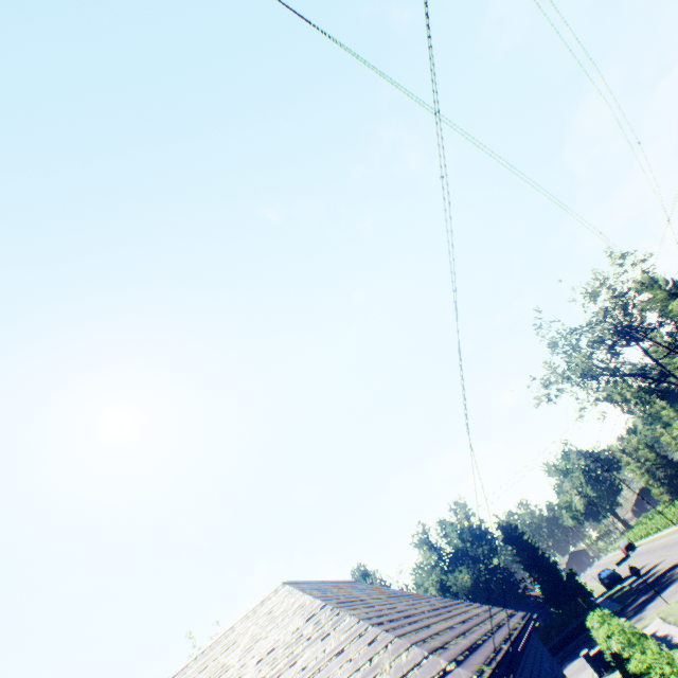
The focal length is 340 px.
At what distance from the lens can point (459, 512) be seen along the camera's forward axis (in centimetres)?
3478

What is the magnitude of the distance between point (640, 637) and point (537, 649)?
2727 mm

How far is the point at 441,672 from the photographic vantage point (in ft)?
15.0

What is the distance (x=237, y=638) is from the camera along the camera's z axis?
9953 mm

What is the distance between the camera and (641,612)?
69.1 feet

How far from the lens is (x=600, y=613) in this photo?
1542 centimetres

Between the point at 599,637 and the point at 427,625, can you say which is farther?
the point at 599,637

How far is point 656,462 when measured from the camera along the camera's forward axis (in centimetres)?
7150

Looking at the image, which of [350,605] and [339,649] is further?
[350,605]

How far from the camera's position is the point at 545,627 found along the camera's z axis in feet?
98.6

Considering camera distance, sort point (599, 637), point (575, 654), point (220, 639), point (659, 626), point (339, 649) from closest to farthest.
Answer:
point (339, 649)
point (220, 639)
point (599, 637)
point (659, 626)
point (575, 654)

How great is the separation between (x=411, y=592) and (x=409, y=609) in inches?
214

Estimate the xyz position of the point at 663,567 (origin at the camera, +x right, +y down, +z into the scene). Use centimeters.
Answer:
(2686, 1889, 2805)

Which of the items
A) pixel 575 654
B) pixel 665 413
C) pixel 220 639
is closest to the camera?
pixel 220 639

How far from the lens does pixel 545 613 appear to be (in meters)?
36.7

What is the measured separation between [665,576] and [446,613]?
90.8ft

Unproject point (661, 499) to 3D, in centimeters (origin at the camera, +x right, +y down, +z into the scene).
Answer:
(6679, 3323, 7019)

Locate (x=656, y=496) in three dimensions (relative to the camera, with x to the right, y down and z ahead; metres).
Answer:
(65.16, 32.31, 69.62)

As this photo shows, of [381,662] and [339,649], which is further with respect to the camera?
[339,649]

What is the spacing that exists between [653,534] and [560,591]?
38.8 metres

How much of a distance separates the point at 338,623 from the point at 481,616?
5051mm

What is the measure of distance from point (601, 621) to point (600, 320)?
33.6 m

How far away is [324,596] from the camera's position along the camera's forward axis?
9078mm
